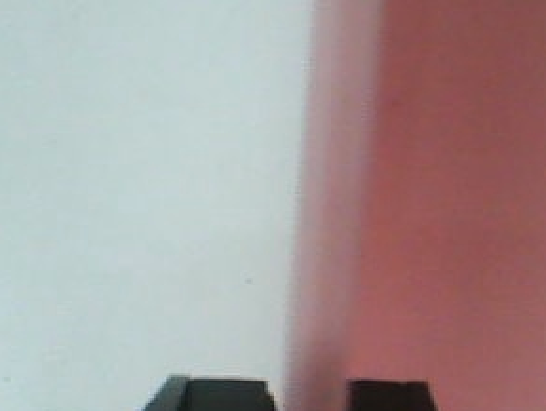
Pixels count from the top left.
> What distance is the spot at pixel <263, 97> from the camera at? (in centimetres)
About 17.4 centimetres
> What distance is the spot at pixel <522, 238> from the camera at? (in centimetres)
About 16.9 centimetres
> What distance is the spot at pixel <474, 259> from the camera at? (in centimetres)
About 16.9 centimetres
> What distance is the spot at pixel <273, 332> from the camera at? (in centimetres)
About 17.9 centimetres
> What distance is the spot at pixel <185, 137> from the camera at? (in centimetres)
About 17.6 centimetres
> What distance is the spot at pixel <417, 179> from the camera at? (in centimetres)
About 16.7 centimetres
